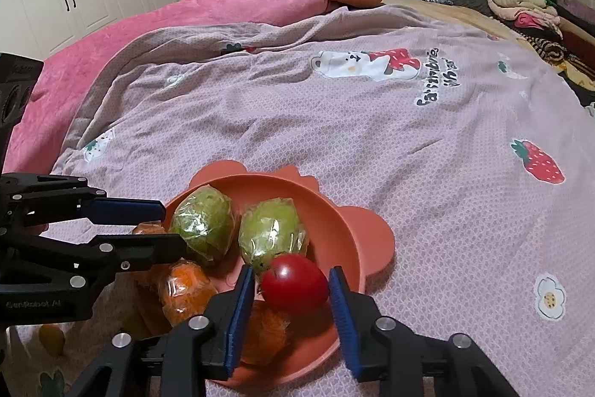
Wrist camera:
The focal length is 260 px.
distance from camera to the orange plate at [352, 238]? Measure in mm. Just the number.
141
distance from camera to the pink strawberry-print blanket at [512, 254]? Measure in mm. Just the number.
124
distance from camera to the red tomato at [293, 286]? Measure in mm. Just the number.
109
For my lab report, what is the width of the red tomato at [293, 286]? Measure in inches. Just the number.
1.2
